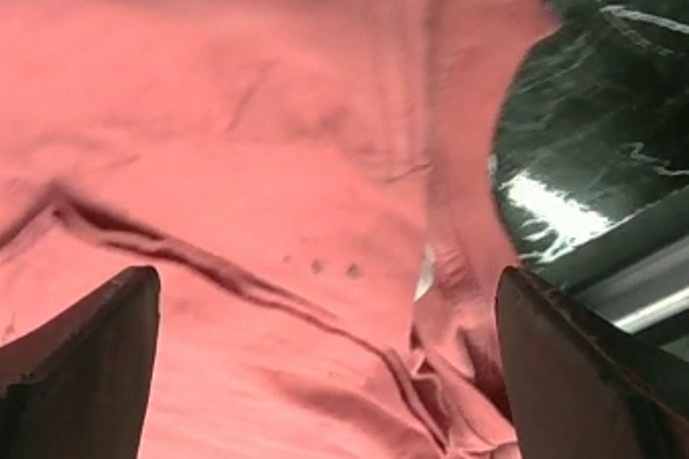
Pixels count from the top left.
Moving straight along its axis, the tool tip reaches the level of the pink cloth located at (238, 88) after 86 mm.
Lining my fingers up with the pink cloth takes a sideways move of 25 mm left.
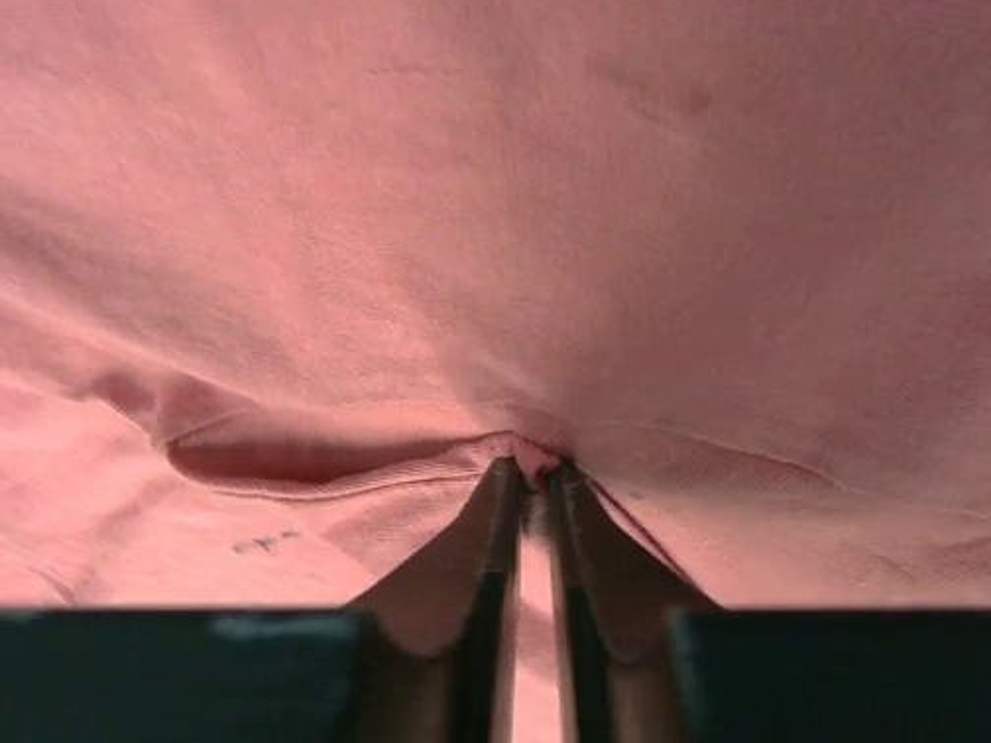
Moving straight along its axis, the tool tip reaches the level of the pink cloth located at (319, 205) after 20 mm.
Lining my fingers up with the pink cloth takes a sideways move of 34 mm left.
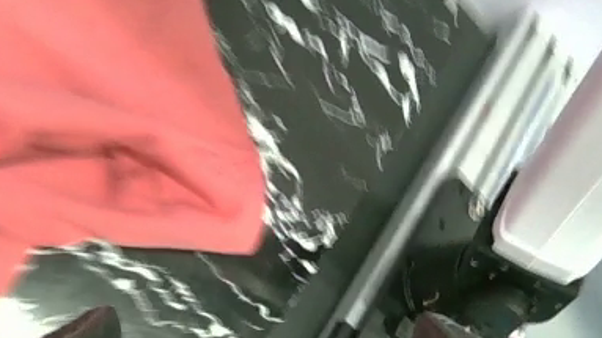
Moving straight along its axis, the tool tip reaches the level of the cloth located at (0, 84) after 226 mm.
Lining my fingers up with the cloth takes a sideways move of 162 mm left.
